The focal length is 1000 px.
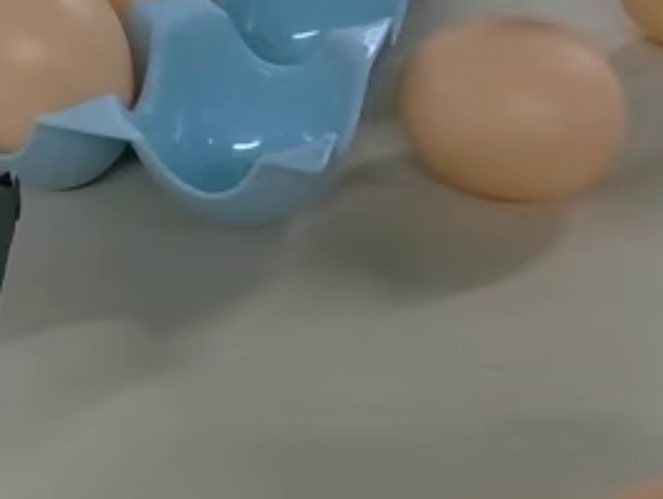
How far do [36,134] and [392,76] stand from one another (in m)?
0.103

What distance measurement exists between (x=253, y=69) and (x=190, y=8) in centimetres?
2.0

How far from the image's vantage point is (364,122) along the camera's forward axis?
247 millimetres

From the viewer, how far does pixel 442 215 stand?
217mm

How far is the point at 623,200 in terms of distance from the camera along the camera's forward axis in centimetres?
22.1

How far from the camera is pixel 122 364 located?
18.3cm

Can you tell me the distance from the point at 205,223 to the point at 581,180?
0.081 meters

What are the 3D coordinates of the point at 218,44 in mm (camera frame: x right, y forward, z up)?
(-26, 218, 46)

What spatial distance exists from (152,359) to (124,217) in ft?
0.149

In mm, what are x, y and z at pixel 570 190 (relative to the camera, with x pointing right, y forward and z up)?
(51, 216, 13)

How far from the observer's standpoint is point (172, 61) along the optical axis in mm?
213

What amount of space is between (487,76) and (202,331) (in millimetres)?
78

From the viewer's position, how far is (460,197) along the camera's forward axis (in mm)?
222

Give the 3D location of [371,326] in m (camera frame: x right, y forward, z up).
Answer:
(0.007, 0.190, -0.014)

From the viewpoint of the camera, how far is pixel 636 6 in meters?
0.275

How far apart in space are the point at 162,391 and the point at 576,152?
9.7 centimetres

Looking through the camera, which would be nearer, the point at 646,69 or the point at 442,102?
the point at 442,102

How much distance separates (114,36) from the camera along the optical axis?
209 millimetres

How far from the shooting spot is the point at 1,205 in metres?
0.096
